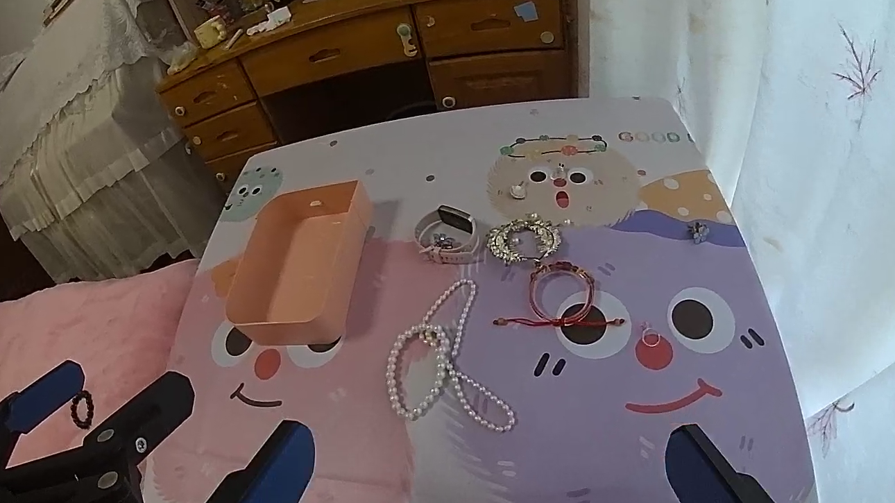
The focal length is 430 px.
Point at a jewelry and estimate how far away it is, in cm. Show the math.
Pixel: (503, 239)
Endpoints: (493, 254), (559, 230)
Size in pixels = √((559 − 493)² + (254 − 230)²) = 70 px
True size ≈ 7.1 cm
Distance from the camera = focal length × true size ÷ size in pixels = 430 × 7.1 ÷ 70 = 43.6 cm
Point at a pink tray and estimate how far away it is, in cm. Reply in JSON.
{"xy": [295, 277], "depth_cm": 44.6}
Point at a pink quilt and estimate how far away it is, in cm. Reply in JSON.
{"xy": [137, 330], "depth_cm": 62.5}
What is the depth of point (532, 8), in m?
0.78
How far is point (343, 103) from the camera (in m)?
1.24
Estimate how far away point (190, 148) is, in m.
1.09
